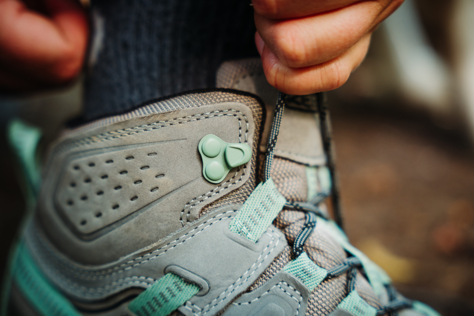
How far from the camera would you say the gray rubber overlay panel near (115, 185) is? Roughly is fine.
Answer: 13 cm.
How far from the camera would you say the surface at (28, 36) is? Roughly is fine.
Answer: 15 cm.
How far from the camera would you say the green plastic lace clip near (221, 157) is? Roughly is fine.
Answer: 13 cm.
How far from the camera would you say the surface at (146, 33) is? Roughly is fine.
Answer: 16 cm.
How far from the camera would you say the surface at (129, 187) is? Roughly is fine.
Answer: 13 cm.
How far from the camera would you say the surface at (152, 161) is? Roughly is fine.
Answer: 13 cm.
